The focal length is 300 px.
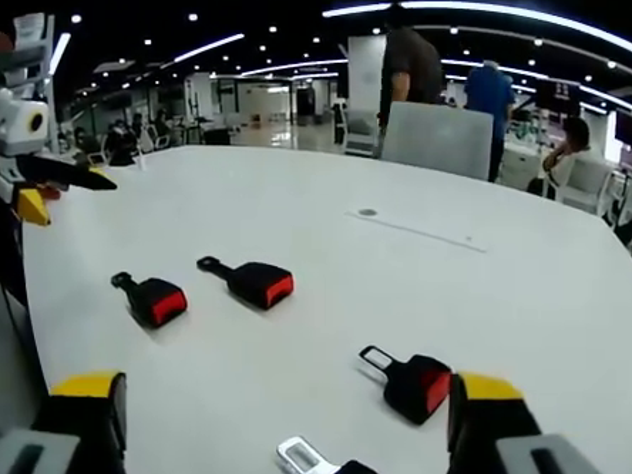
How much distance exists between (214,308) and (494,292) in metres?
0.368

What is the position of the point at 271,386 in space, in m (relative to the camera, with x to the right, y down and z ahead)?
(-0.035, 0.127, 0.231)

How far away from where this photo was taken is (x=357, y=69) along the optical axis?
15.835 ft

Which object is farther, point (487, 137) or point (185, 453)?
point (487, 137)

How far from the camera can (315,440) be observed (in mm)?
186

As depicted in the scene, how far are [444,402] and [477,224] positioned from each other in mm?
471

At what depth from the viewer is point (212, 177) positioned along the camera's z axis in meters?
0.914

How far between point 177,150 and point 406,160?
1282 millimetres

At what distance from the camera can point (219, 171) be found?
39.21 inches

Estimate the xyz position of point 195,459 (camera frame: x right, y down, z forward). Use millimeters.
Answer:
(-80, 159, 160)

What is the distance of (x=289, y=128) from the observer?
598.8cm

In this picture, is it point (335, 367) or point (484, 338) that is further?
point (484, 338)

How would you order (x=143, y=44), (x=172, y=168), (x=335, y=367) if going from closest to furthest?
(x=335, y=367)
(x=172, y=168)
(x=143, y=44)

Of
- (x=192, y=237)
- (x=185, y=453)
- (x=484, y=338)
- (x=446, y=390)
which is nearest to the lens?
(x=185, y=453)

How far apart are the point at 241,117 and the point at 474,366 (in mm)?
6608

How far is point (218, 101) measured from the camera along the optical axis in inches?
232.32

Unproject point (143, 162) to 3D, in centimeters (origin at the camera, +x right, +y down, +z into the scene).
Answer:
(-79.3, -35.5, 120.9)

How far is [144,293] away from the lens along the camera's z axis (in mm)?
290

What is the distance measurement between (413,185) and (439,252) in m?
0.423

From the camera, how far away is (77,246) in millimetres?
455

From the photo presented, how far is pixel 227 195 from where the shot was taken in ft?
2.393

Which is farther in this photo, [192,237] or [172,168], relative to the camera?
[172,168]

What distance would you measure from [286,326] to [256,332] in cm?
3.2
